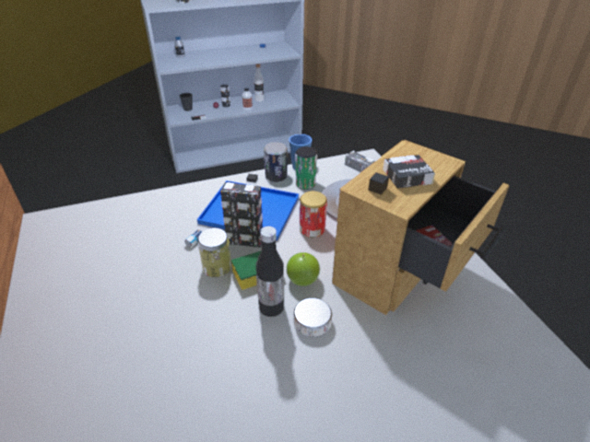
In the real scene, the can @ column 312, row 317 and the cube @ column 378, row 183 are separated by 321 mm, point to point.
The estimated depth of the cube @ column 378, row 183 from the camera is 877 mm.
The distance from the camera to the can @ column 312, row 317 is 958 mm.
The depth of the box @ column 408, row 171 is 908 mm.
